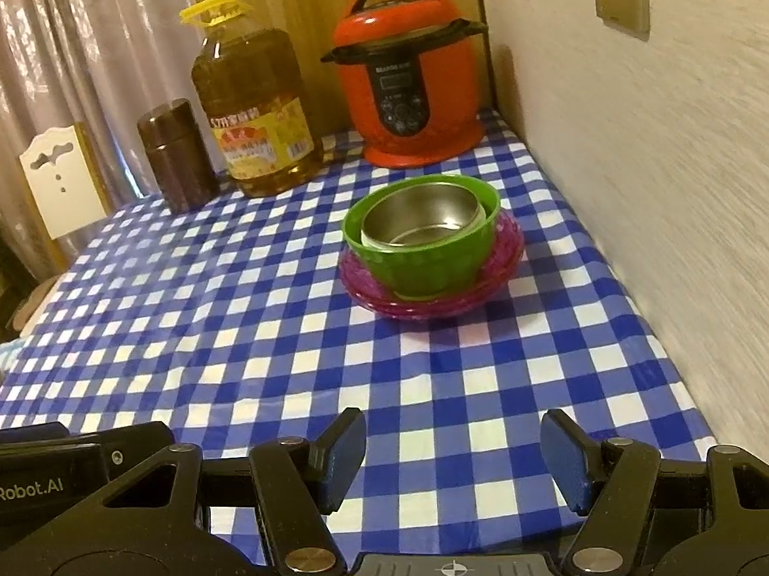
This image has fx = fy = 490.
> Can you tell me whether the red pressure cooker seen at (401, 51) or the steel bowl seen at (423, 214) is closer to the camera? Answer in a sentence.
Depth-wise, of the red pressure cooker seen at (401, 51) and the steel bowl seen at (423, 214), the nearer is the steel bowl.
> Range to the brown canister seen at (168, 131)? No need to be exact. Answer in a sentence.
The camera sees the brown canister seen at (168, 131) at a depth of 71 centimetres.
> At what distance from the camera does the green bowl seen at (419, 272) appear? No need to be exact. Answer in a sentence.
The distance from the camera to the green bowl seen at (419, 272) is 42 centimetres.
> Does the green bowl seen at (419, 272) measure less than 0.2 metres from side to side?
yes
